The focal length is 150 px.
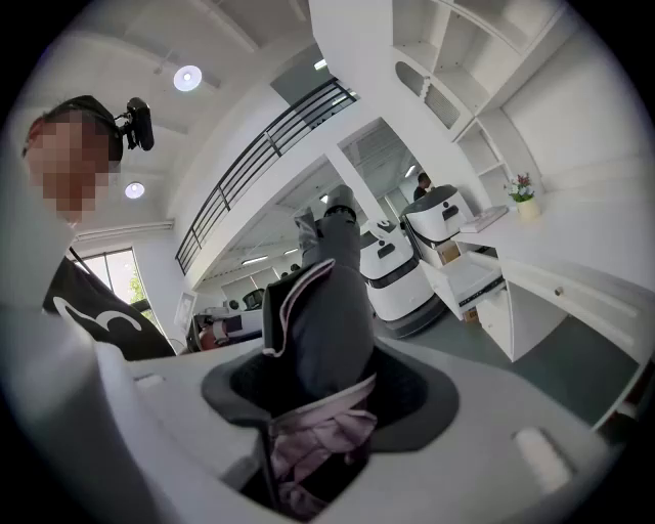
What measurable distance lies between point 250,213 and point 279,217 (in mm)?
1124

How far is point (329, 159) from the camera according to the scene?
2031 millimetres

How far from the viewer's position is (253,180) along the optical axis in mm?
2609

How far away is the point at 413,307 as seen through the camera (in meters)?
1.28

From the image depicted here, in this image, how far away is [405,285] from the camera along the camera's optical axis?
1281 millimetres

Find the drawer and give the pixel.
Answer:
[481, 281]

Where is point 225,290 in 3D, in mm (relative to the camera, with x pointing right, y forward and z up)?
(-3796, 5048, -1075)

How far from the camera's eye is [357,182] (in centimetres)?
199.0

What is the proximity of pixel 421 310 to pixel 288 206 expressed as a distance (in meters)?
3.40

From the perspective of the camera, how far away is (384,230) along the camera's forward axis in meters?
1.26

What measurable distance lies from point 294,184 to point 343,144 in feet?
3.32

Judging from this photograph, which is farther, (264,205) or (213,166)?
(213,166)

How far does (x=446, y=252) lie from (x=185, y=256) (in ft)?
18.61

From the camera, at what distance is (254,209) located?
249.3 cm

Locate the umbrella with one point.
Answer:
(333, 307)

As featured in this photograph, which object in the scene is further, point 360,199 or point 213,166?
point 213,166

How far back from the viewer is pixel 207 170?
9.194 ft

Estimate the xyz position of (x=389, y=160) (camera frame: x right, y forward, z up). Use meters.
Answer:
(1.817, 3.957, 3.014)

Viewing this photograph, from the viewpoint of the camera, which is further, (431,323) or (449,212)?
(431,323)
